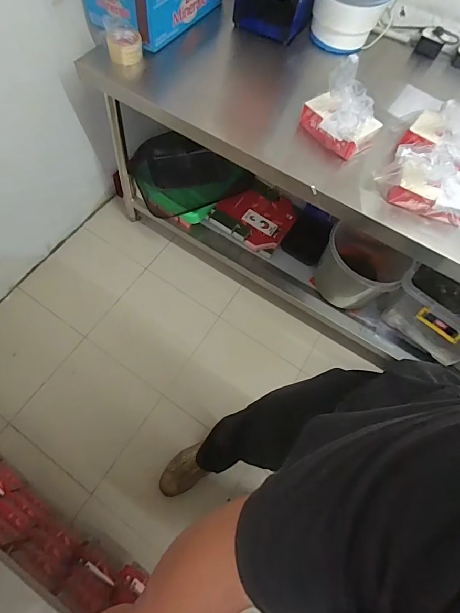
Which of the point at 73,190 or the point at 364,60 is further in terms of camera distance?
the point at 73,190

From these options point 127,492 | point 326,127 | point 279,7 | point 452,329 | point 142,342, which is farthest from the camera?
point 142,342

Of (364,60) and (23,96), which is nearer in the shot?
(23,96)

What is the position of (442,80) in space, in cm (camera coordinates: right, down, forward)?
(70.6, -76.5, 122.4)

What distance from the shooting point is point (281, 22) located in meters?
1.094

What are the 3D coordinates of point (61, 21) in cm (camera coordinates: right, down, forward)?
(-51.2, -86.4, 100.6)

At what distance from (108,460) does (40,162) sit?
1126 millimetres

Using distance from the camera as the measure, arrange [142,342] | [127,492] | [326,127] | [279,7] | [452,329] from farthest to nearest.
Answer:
[142,342] → [127,492] → [452,329] → [279,7] → [326,127]

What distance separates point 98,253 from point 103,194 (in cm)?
31.9

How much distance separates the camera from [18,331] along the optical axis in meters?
1.452

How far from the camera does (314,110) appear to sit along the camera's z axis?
0.938 m

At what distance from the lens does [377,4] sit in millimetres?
1049

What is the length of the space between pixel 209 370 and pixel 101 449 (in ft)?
1.677

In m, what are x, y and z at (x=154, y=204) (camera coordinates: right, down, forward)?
(-0.331, -0.447, 1.530)

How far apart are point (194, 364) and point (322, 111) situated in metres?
1.070

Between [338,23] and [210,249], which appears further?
[210,249]

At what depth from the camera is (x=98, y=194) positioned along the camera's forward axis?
1.614 m

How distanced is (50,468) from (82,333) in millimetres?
479

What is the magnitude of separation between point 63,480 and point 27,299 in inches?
27.68

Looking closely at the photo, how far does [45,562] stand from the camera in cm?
86.0

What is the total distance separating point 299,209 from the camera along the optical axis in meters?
1.593

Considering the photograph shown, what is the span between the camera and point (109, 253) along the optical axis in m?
1.549

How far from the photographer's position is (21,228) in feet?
4.415
